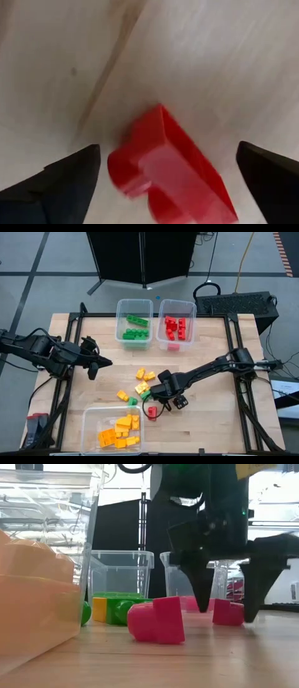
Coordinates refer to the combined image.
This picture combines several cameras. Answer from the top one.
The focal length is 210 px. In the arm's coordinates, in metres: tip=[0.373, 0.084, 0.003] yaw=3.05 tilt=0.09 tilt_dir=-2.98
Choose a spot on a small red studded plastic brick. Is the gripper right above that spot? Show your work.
Small red studded plastic brick: pixel (166, 173)
Going straight down, the gripper lands at: (168, 151)
Error right in the picture ≈ -0.006 m
Error up in the picture ≈ 0.006 m, after correcting for the viewing angle (in raw pixels, the point is below the landing spot)
Picture right, in the arm's axes = (cos(yaw), sin(yaw)) = (cos(3.05), sin(3.05)) = (-0.996, 0.091)
Picture up, in the arm's axes = (-sin(yaw), cos(yaw)) = (-0.091, -0.996)
Move = error right × picture right + error up × picture up = -0.006 × (-0.996, 0.091) + 0.006 × (-0.091, -0.996) = (0.005, -0.007) m
New position = tip + move = (0.373, 0.084) + (0.005, -0.007) = (0.378, 0.077) m
Distance to move = √(0.005² + (-0.007)²) = 0.009 m
Lined up (within 0.02 m)? 0.009 < 0.02, so yes
